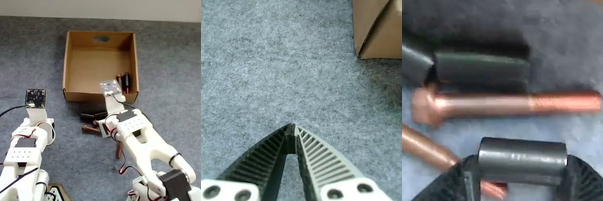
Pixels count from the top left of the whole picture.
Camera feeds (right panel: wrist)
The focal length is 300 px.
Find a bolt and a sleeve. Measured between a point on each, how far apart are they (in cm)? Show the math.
Bolt: at (509, 104), depth ≈ 12.0 cm
Sleeve: at (521, 158), depth ≈ 11.3 cm
Offset in the image plane ≈ 2.1 cm
Depth offset = 12.0 - 11.3 = 0.7 cm
Distance = √(offset in the image plane² + depth offset²) = √(2.1² + 0.7²) = 2.2 cm
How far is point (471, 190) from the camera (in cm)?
11.0
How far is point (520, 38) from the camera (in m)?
0.13
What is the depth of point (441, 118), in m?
0.12
